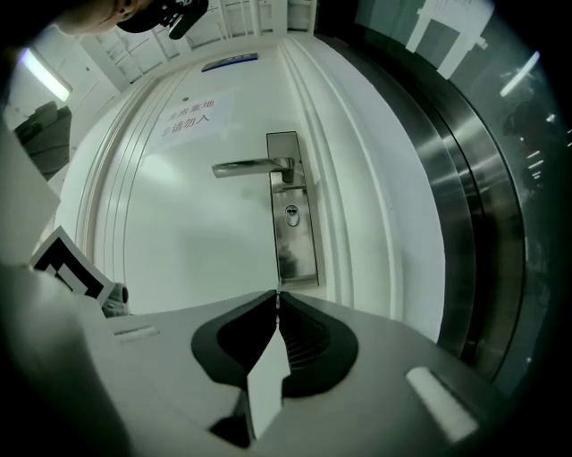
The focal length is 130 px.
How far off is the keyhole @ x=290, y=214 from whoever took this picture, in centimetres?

24 cm.

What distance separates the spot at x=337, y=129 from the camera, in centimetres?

23 cm.

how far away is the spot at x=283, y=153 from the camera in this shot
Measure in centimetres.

26 cm.

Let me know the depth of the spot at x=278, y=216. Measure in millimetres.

237 mm.

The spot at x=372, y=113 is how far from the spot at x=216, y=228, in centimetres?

47 cm.

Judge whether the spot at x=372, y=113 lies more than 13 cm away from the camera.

Yes.

